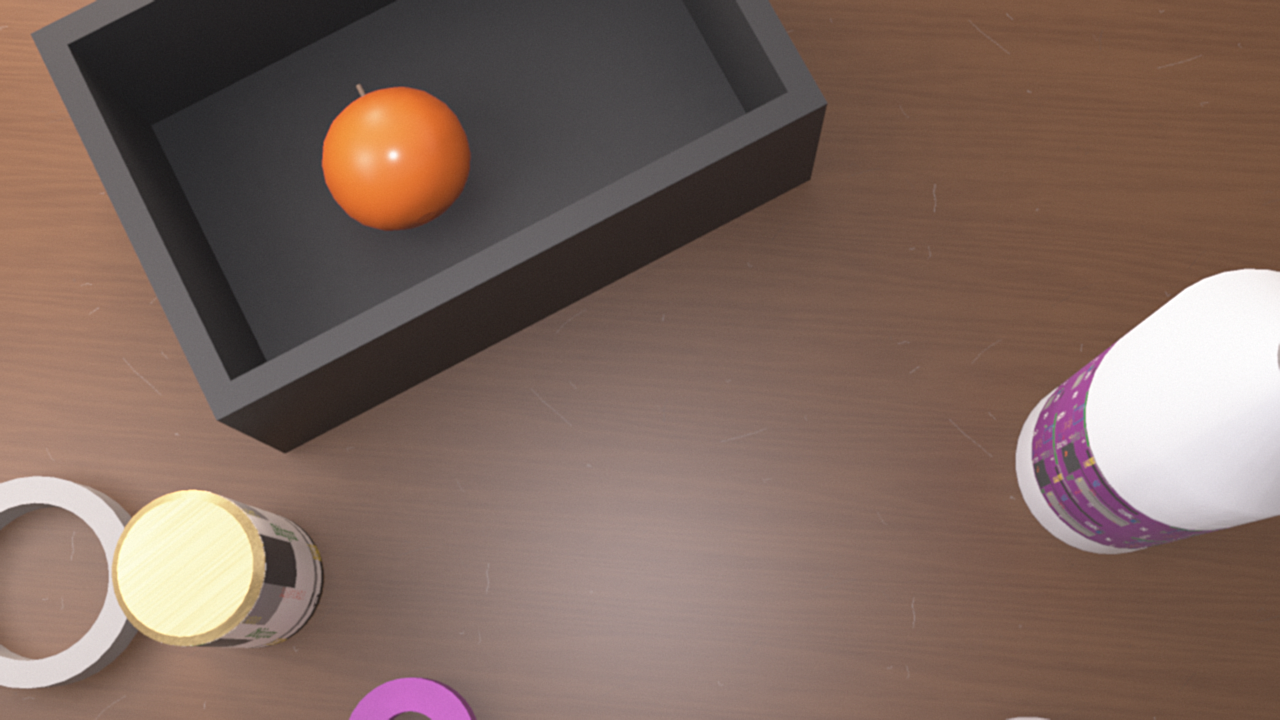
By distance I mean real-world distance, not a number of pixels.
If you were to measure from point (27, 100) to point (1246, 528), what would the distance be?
2.158 feet

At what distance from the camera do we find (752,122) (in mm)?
736

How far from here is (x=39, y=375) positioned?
852 millimetres

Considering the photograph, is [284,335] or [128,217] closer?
[128,217]

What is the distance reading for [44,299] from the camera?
0.859 meters

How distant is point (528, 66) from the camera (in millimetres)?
868

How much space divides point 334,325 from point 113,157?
14.9cm

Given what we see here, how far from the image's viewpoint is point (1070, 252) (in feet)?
2.765

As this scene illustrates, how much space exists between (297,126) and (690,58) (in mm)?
207

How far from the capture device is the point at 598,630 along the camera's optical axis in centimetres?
81.9

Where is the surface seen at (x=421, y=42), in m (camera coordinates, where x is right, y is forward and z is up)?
(-0.114, 0.872, 0.166)

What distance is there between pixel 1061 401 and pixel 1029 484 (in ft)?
0.252

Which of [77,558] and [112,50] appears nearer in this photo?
[112,50]

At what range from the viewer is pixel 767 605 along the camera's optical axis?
0.818m

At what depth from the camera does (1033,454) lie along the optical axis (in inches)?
30.74

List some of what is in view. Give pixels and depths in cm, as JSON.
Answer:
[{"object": "can", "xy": [215, 573], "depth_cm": 70.8}]

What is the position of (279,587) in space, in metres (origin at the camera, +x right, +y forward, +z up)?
(-0.159, 0.740, -0.101)
